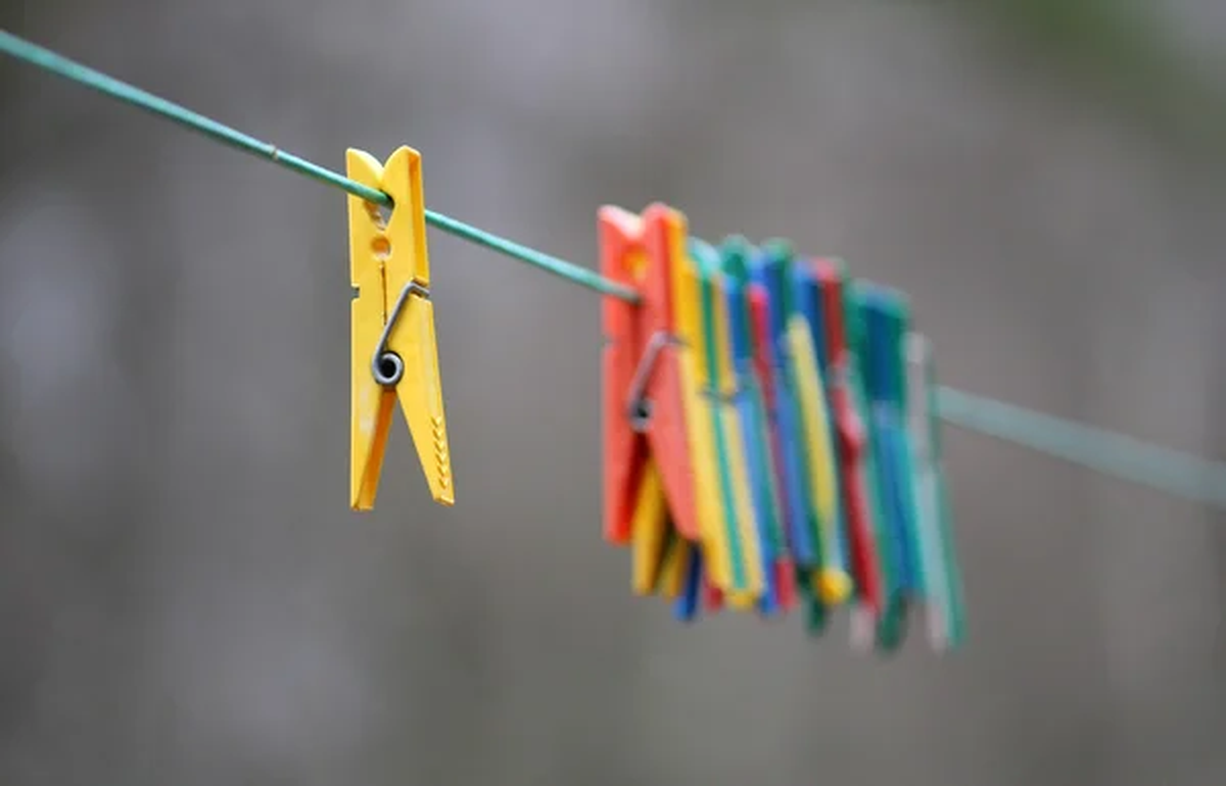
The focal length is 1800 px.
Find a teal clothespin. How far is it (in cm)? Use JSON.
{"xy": [875, 470], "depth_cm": 38.4}
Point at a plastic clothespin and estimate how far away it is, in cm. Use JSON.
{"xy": [752, 417], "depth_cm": 35.1}
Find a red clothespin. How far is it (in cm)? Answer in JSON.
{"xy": [851, 435], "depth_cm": 37.4}
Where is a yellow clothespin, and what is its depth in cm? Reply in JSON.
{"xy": [724, 427], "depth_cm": 33.8}
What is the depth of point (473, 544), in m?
0.50
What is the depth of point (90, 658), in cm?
45.0
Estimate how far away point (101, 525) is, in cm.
45.8
